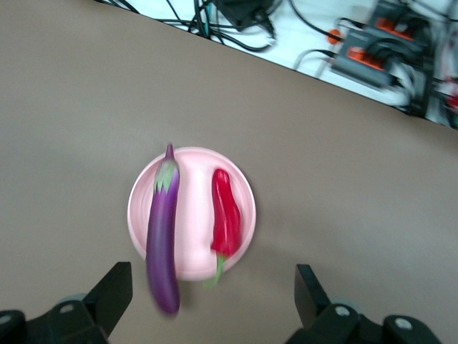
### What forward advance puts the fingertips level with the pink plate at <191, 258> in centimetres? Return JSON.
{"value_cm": 26.7}

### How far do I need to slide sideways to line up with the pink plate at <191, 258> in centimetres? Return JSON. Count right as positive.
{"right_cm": -5.3}

